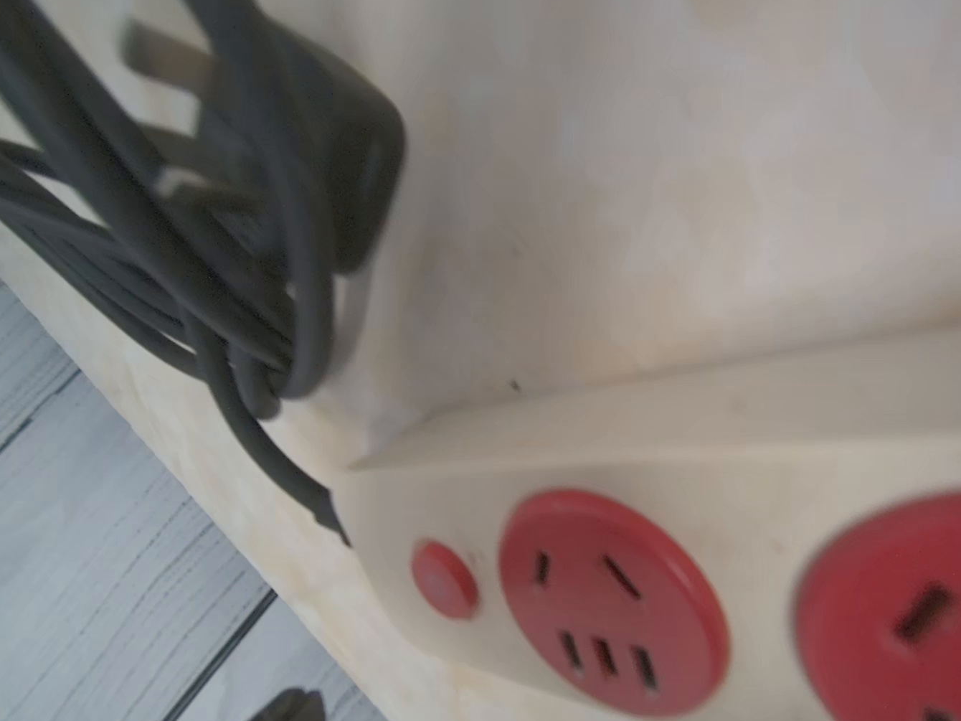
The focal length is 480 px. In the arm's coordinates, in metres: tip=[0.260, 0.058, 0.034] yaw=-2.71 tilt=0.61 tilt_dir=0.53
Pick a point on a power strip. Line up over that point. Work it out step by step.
Power strip: at (796, 554)
Spot straight below the gripper: (586, 618)
Gap right in the picture ≈ 0.034 m
Gap up in the picture ≈ 0.056 m
Picture right, in the arm's axes = (cos(yaw), sin(yaw)) = (cos(-2.71), sin(-2.71)) = (-0.908, -0.418)
Picture up, in the arm's axes = (-sin(yaw), cos(yaw)) = (0.418, -0.908)
Move = gap right × picture right + gap up × picture up = 0.034 × (-0.908, -0.418) + 0.056 × (0.418, -0.908) = (-0.007, -0.065) m
New position = tip + move = (0.260, 0.058) + (-0.007, -0.065) = (0.253, -0.007) m
Distance to move = √((-0.007)² + (-0.065)²) = 0.065 m
Already lined up (within 0.02 m)? 0.065 ≥ 0.02, so no
